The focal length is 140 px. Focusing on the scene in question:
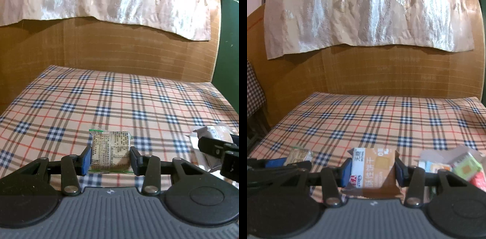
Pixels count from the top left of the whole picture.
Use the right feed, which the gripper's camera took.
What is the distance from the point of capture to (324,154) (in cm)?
34.0

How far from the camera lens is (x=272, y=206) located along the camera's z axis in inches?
1.64

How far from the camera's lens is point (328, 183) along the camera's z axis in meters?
0.07

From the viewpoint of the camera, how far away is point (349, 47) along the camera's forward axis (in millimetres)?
669

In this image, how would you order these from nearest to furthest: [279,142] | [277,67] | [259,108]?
[279,142]
[277,67]
[259,108]

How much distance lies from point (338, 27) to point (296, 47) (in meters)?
0.25

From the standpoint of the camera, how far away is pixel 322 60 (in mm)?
719

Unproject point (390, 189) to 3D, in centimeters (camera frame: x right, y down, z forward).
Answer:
(1.9, 5.7, 10.2)

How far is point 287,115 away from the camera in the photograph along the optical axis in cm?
54.6

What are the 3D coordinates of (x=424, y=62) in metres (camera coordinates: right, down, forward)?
(0.310, -0.319, 0.660)

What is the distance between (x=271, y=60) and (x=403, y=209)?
3.466ft

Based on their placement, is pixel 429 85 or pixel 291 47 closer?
pixel 291 47

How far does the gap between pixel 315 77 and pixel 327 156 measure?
606 mm

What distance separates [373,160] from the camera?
114mm

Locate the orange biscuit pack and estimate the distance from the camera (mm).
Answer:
(374, 171), 109 mm

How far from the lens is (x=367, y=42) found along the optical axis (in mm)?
640

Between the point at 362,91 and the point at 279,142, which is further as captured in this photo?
the point at 362,91

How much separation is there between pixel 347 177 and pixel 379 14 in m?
0.74
